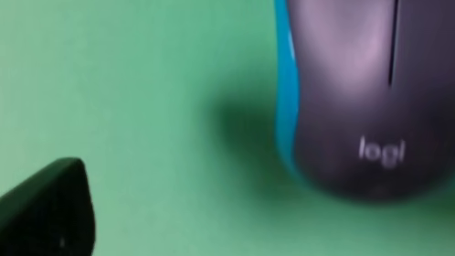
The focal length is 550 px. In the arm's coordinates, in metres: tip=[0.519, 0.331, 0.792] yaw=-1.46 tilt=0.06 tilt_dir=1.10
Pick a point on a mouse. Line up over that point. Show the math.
Mouse: at (394, 16)
Spot straight below the gripper: (312, 156)
Offset right in the image ~ 0.018 m
Offset up in the image ~ 0.036 m
Image right, in the arm's axes = (cos(yaw), sin(yaw)) = (cos(-1.46), sin(-1.46)) = (0.111, -0.994)
Image up, in the arm's axes = (-sin(yaw), cos(yaw)) = (0.994, 0.111)
Move = offset right * image right + offset up * image up = 0.018 * (0.111, -0.994) + 0.036 * (0.994, 0.111) = (0.038, -0.014) m
Goal = tip + move = (0.519, 0.331) + (0.038, -0.014) = (0.557, 0.317) m
Length of the move = sqrt(0.038**2 + (-0.014)**2) = 0.040 m
Lined up before moving (within 0.02 m)? 0.040 >= 0.02, so no
